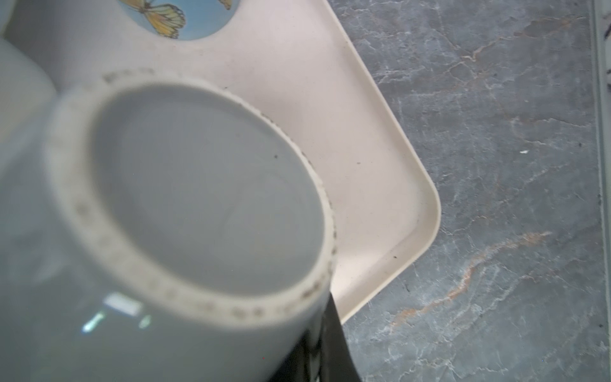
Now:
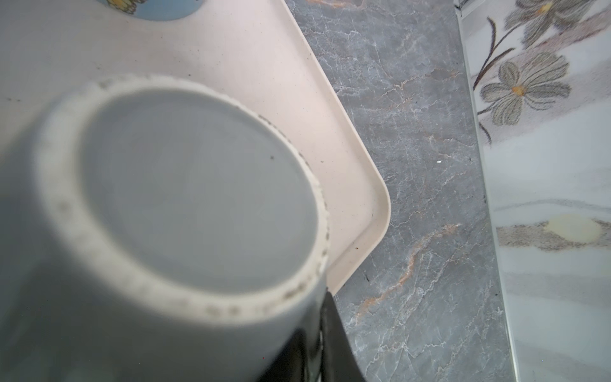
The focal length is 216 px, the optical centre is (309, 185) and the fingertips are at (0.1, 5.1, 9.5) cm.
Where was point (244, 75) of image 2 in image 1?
[276, 79]
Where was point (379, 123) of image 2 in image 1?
[436, 110]
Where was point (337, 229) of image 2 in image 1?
[372, 235]
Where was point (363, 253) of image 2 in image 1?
[403, 263]
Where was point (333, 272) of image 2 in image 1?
[367, 279]
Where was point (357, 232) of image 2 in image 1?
[397, 240]
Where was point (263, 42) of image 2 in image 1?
[296, 37]
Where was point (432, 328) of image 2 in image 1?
[490, 351]
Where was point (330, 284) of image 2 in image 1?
[361, 292]
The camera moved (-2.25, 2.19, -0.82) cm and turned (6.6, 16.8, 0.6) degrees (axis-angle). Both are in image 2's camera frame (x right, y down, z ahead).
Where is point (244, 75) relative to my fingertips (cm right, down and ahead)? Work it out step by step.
In image 1: (276, 79)
Lens distortion: small
Without the rotation = (276, 79) rotated by (-6.6, -16.8, -0.6) degrees = (209, 101)
Shift in x = 209 - 244 = -35 px
Pixels from centre = 209 - 309 = -100 px
Depth = (focal length * move right - pixels from centre * move ahead) / shift = (216 * (-2.25) - (-100) * (-0.82)) / (-35) = (-486 - 82) / (-35) = -568 / (-35) = 16.2 cm
Right of the camera: about -4.9 cm
Down from the camera: about -7.7 cm
Offset = (right, down, depth) - fingertips = (-4.9, -7.7, 16.2) - (0.1, 5.1, 9.5) = (-5.0, -12.8, 6.7) cm
Between the fingers? no
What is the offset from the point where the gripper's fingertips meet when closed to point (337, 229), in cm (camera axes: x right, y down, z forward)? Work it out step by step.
In image 1: (372, 235)
Lens distortion: small
Without the rotation = (372, 235) rotated by (-6.6, -16.8, -0.6) degrees = (309, 259)
Shift in y = 259 - 229 = 30 px
Pixels from centre = 259 - 185 = 74 px
Depth = (focal length * move down - pixels from centre * move ahead) / shift = (216 * 2.19 - 74 * (-0.82)) / 30 = (473.04 - (-60.68)) / 30 = 533.72 / 30 = 17.8 cm
Right of the camera: about 2.3 cm
Down from the camera: about 3.4 cm
Offset = (right, down, depth) - fingertips = (2.3, 3.4, 17.8) - (0.1, 5.1, 9.5) = (2.2, -1.7, 8.3) cm
Between the fingers? no
